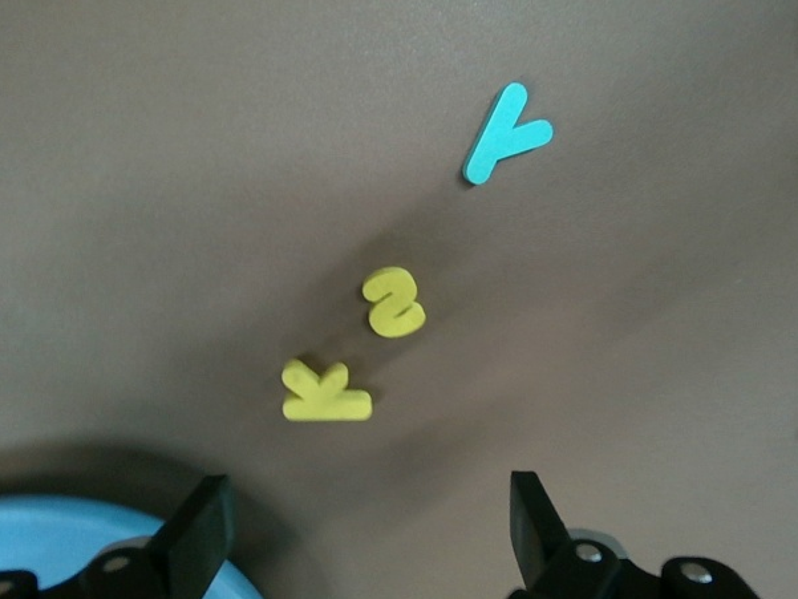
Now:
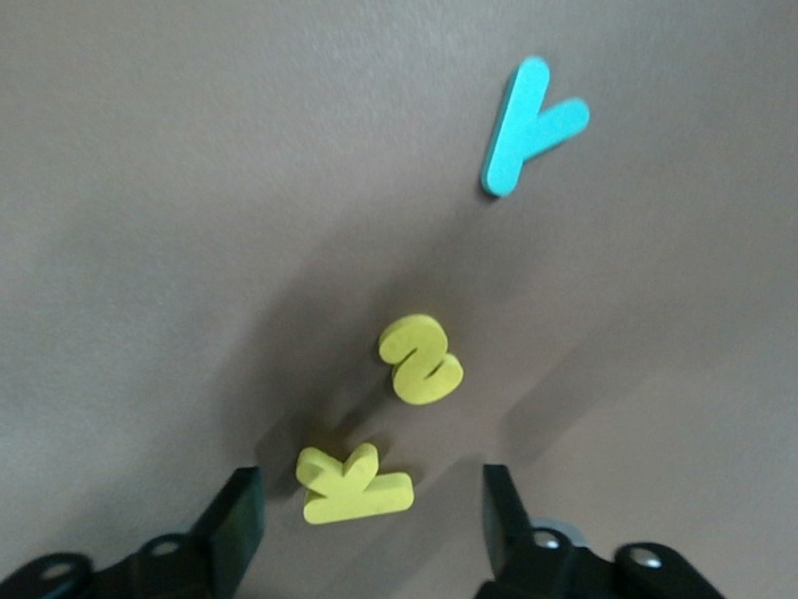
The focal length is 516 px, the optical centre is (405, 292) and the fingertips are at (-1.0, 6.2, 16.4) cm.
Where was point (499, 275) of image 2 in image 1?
[466, 246]
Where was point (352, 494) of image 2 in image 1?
[324, 400]
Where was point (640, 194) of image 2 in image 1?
[584, 201]
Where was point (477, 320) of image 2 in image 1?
[444, 278]
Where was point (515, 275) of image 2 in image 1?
[478, 248]
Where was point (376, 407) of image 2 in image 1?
[353, 333]
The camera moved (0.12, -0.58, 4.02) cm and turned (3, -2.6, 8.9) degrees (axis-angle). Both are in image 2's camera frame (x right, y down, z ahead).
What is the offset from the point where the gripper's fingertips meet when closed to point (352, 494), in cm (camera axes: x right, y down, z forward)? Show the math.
In image 1: (324, 400)
Lens distortion: small
Without the rotation = (324, 400) rotated by (-3, 2.6, -8.9) degrees = (367, 437)
Disparity in y = 437 - 494 = -57 px
Pixels from centre = 437 - 292 = 145 px
Depth = (focal length * move down - pixels from centre * move ahead) / disparity = (516 * (-0.58) - 145 * 4.02) / (-57) = (-299.28 - 582.9) / (-57) = -882.18 / (-57) = 15.5 cm
Right of the camera = (x - centre x) * depth / focal length = (352 - 405) * 15.5 / 516 = -1.6 cm
Down from the camera = (y - centre y) * depth / focal length = (494 - 292) * 15.5 / 516 = 6.1 cm
Offset = (right, down, depth) - fingertips = (-1.6, 6.1, 15.5) - (-1.0, 6.2, 16.4) = (-0.6, -0.1, -0.9) cm
If I closed now, would that point be between the fingertips? yes
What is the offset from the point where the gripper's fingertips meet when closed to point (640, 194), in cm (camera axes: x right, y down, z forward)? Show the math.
In image 1: (584, 201)
Lens distortion: small
Without the rotation = (584, 201) rotated by (-3, 2.6, -8.9) degrees = (594, 199)
Disparity in x = 594 - 640 = -46 px
Pixels from centre = 594 - 405 = 189 px
Depth = (focal length * move right - pixels from centre * move ahead) / disparity = (516 * 0.12 - 189 * 4.02) / (-46) = (61.92 - 759.78) / (-46) = -697.86 / (-46) = 15.2 cm
Right of the camera = (x - centre x) * depth / focal length = (640 - 405) * 15.2 / 516 = 6.9 cm
Down from the camera = (y - centre y) * depth / focal length = (194 - 292) * 15.2 / 516 = -2.9 cm
Offset = (right, down, depth) - fingertips = (6.9, -2.9, 15.2) - (-1.0, 6.2, 16.4) = (7.9, -9.1, -1.2) cm
If I closed now, would that point be between the fingertips? no
